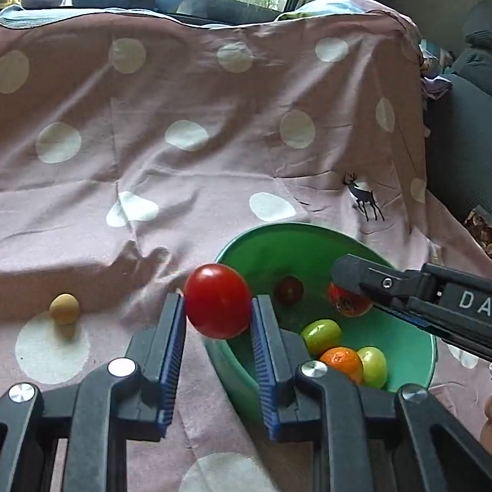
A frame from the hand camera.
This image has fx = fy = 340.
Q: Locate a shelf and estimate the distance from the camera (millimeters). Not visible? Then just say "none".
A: none
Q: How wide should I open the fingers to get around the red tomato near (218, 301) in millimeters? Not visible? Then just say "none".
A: 24 millimeters.
